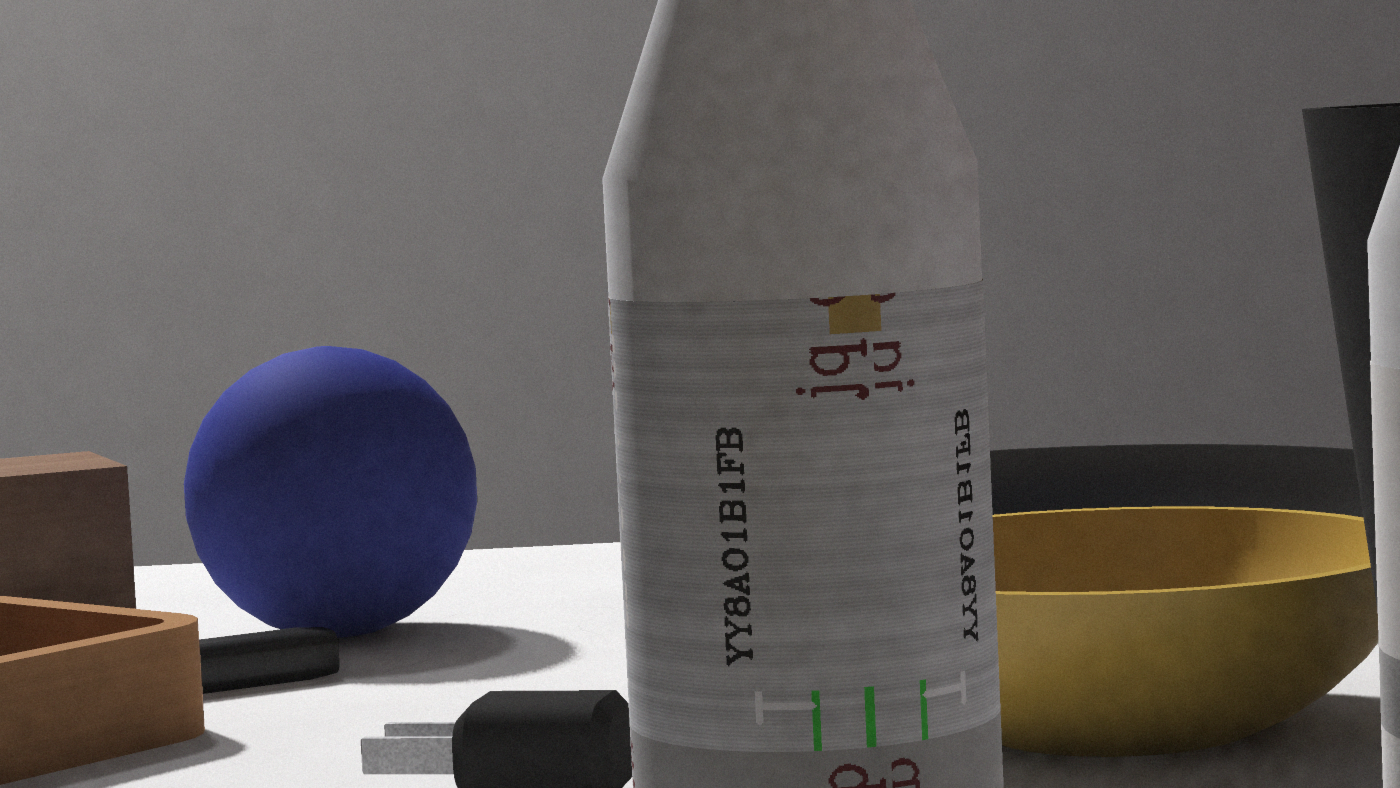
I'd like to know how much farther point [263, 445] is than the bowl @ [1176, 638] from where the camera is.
17.3 cm.
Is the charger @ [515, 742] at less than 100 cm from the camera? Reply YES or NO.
YES.
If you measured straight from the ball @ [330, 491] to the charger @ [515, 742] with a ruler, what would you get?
17.4 cm.
